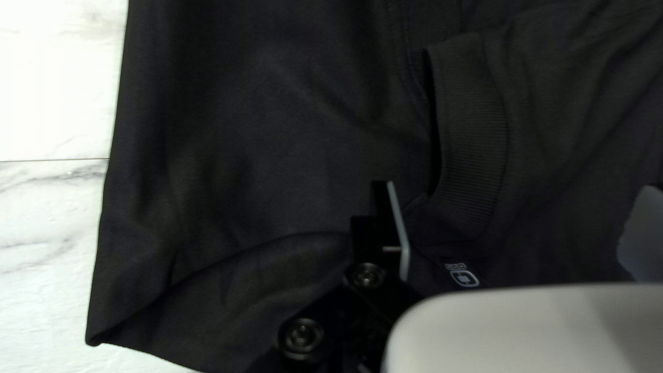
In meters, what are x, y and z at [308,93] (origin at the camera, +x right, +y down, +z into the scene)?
(-0.010, -0.039, 0.181)

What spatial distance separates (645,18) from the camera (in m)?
0.209

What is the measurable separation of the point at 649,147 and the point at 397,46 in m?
0.172

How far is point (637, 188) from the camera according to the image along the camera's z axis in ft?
0.839

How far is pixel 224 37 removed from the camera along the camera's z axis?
171 millimetres

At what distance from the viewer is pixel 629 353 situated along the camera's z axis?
65 millimetres

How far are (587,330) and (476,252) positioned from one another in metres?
0.151

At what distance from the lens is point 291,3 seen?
0.551 ft

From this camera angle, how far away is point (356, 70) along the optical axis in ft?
0.599

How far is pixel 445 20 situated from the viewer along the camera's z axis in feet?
0.647

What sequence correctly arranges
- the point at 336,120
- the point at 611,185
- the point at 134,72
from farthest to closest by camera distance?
the point at 611,185 → the point at 336,120 → the point at 134,72

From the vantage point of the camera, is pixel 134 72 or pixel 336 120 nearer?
pixel 134 72

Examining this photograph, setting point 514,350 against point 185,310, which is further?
point 185,310

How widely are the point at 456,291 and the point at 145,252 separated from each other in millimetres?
166

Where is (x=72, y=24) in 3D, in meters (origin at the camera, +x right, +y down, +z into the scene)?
(-0.098, -0.061, 0.165)

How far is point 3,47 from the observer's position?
162 mm

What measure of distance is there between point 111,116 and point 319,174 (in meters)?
0.090

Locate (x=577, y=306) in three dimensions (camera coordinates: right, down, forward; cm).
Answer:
(4.2, 2.1, 7.4)

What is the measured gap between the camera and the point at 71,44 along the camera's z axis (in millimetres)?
167

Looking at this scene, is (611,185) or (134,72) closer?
(134,72)

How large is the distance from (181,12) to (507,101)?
134 millimetres

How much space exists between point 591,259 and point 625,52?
11.6 cm

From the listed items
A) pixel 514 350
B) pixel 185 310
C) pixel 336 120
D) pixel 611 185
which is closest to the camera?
pixel 514 350
